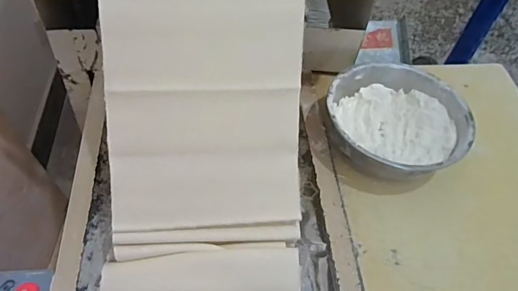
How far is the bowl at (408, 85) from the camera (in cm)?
69.8
